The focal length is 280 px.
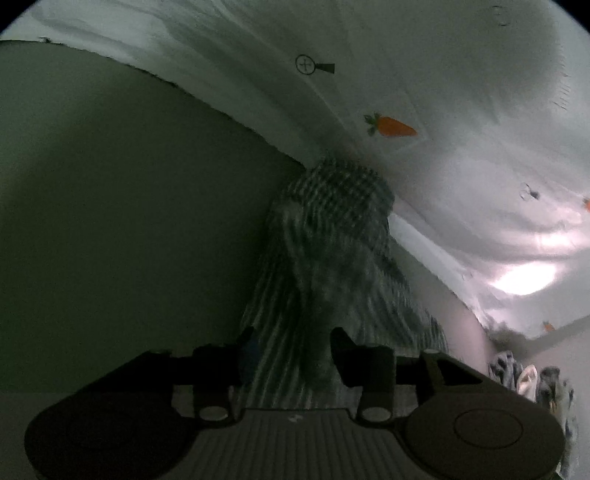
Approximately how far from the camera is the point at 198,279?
0.22 meters

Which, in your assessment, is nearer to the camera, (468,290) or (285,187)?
(285,187)

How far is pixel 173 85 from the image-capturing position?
30.3 cm

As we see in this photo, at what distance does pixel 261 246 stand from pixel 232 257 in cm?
3.9

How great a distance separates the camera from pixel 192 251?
223mm

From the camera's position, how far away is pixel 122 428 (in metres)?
0.04

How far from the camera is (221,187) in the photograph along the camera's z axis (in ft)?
0.91

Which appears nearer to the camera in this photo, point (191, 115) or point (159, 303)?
point (159, 303)

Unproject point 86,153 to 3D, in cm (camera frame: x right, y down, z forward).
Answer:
(-19.8, -9.8, 18.7)

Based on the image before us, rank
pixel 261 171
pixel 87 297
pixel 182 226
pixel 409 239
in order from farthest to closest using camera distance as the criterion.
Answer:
pixel 409 239, pixel 261 171, pixel 182 226, pixel 87 297

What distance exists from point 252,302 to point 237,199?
11.6 centimetres

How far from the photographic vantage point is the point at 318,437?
0.167ft

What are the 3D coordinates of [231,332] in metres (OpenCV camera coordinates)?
(-0.054, 0.062, 0.215)

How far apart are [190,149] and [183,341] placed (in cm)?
20.4

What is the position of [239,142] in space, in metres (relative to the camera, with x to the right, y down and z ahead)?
(-0.075, -0.150, 0.330)

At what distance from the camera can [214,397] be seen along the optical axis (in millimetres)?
67

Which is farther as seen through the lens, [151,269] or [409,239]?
[409,239]

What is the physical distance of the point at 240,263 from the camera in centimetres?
25.0

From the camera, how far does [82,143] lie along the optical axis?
0.19 metres

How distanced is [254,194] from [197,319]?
162mm

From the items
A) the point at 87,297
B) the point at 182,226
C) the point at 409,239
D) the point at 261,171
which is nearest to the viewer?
the point at 87,297

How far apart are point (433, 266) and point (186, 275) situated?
506 millimetres

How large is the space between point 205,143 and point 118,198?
13.5 centimetres
